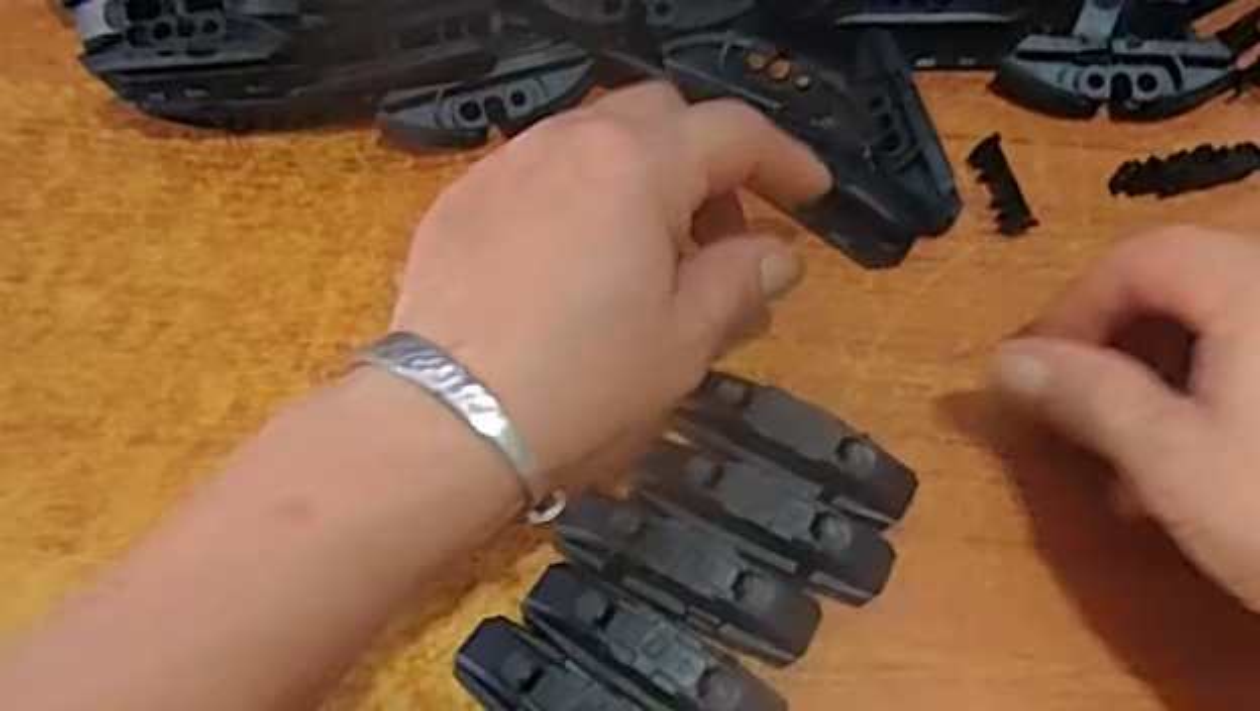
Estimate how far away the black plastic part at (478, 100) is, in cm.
38.0
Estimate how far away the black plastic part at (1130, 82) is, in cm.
37.8
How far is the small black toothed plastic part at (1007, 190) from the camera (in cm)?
37.2
